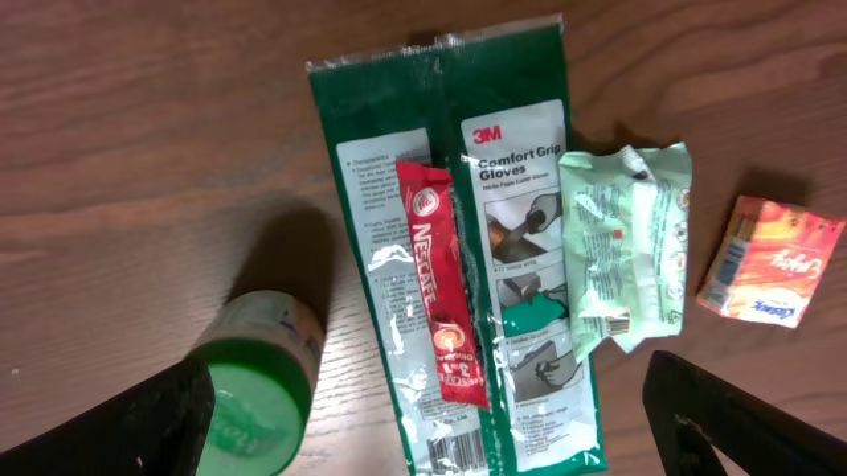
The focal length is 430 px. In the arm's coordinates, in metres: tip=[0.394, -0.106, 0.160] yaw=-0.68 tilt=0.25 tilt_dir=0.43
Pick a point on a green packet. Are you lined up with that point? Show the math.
Green packet: pixel (625, 187)
Where the gripper would land: (390, 241)
Gap right in the image: about 0.130 m
Gap up in the image: about 0.032 m
Image right, in the arm's axes = (cos(yaw), sin(yaw)) = (cos(-0.68), sin(-0.68)) = (0.778, -0.629)
Image up, in the arm's axes = (-sin(yaw), cos(yaw)) = (0.629, 0.778)
Move = gap right * image right + gap up * image up = 0.130 * (0.778, -0.629) + 0.032 * (0.629, 0.778) = (0.121, -0.057) m
Goal = tip + move = (0.394, -0.106) + (0.121, -0.057) = (0.515, -0.163) m
Length of the move = sqrt(0.121^2 + (-0.057)^2) = 0.134 m
Lined up (within 0.02 m)? 0.134 >= 0.02, so no
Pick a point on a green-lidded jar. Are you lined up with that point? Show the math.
Green-lidded jar: pixel (260, 344)
Where the gripper would land: (390, 241)
Gap right in the image: about -0.061 m
Gap up in the image: about -0.034 m
Image right, in the arm's axes = (cos(yaw), sin(yaw)) = (cos(-0.68), sin(-0.68)) = (0.778, -0.629)
Image up, in the arm's axes = (-sin(yaw), cos(yaw)) = (0.629, 0.778)
Move = gap right * image right + gap up * image up = -0.061 * (0.778, -0.629) + (-0.034) * (0.629, 0.778) = (-0.069, 0.012) m
Goal = tip + move = (0.394, -0.106) + (-0.069, 0.012) = (0.325, -0.094) m
Length of the move = sqrt((-0.069)^2 + 0.012^2) = 0.070 m
Lined up (within 0.02 m)? 0.070 >= 0.02, so no
